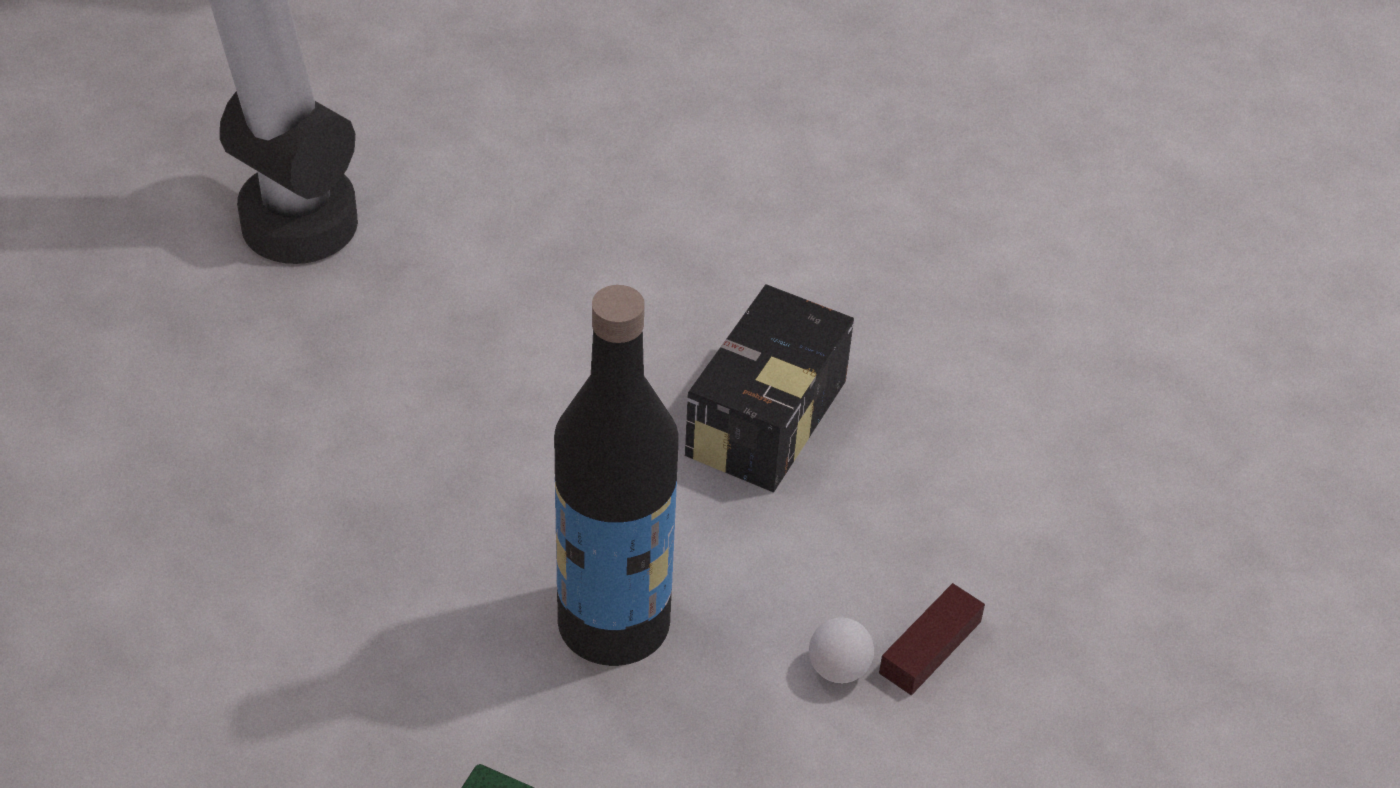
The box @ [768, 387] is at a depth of 147 cm.
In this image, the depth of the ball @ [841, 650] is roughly 136 cm.
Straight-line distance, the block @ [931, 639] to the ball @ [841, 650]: 7 cm.
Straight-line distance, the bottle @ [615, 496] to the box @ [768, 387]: 24 cm.
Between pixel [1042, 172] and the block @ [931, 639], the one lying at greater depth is pixel [1042, 172].
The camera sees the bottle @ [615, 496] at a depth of 126 cm.
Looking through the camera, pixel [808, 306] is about 153 cm away.
